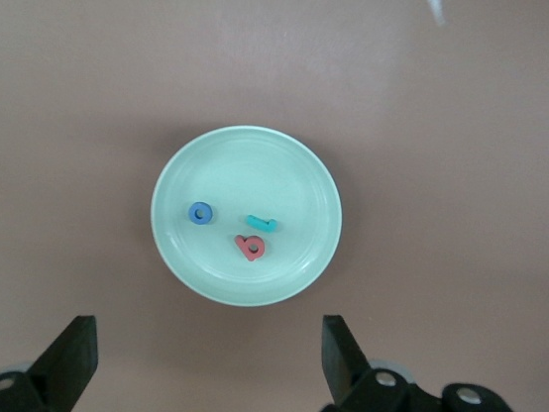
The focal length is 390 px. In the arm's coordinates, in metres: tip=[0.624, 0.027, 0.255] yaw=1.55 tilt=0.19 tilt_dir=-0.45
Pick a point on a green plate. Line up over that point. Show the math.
Green plate: at (257, 171)
Spot straight below the gripper: (243, 175)
Error right in the picture: about 0.014 m
Error up in the picture: about 0.003 m
Picture right, in the arm's axes = (cos(yaw), sin(yaw)) = (cos(1.55), sin(1.55)) = (0.021, 1.000)
Picture up, in the arm's axes = (-sin(yaw), cos(yaw)) = (-1.000, 0.021)
Move = error right * picture right + error up * picture up = 0.014 * (0.021, 1.000) + 0.003 * (-1.000, 0.021) = (-0.003, 0.014) m
New position = tip + move = (0.624, 0.027) + (-0.003, 0.014) = (0.621, 0.041) m
Distance to move = sqrt((-0.003)^2 + 0.014^2) = 0.014 m
Lined up before the move (within 0.02 m)? 0.014 < 0.02, so yes
